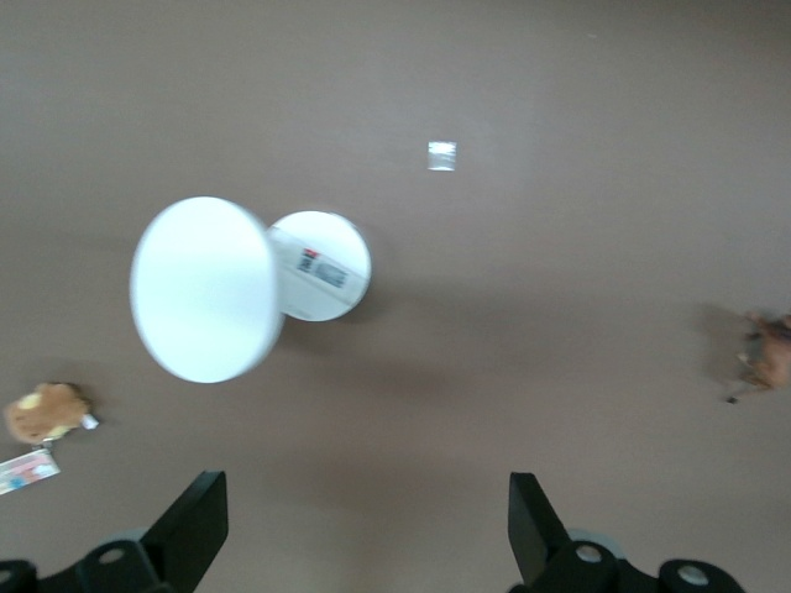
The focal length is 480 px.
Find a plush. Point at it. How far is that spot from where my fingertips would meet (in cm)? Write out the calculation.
Where the fingertips would meet: at (369, 482), depth ≈ 16.4 cm
Plush: at (56, 408), depth ≈ 54.9 cm
Forward = object depth − fingertip depth = 54.9 − 16.4 = 38.5 cm
Right of the fingertips ≈ -38.7 cm
Down from the fingertips ≈ 6.1 cm
Distance = √(forward² + right² + down²) = √(38.5² + (-38.7)² + 6.1²) = 54.9 cm
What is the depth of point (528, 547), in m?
0.125
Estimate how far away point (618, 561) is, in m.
0.102
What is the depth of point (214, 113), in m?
0.505
